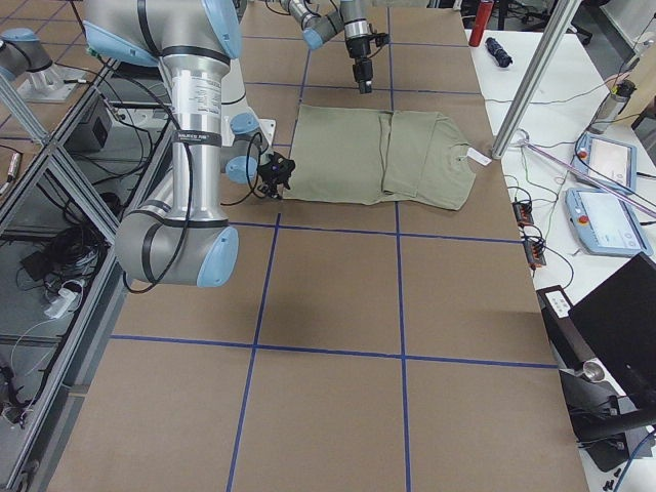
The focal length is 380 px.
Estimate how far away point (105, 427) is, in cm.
90.9
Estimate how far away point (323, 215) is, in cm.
127.6
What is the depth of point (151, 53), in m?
0.676
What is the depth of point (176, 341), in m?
1.029
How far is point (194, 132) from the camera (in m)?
0.661
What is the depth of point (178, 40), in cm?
62.5
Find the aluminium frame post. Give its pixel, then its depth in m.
(562, 16), 1.021 m
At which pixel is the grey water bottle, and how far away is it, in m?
(614, 104), 1.565 m
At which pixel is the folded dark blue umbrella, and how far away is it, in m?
(494, 48), 2.033 m
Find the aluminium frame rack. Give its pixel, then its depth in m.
(79, 186), 1.734 m
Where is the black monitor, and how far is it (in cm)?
(617, 319), 86.4 cm
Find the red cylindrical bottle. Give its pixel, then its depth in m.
(483, 15), 1.982 m
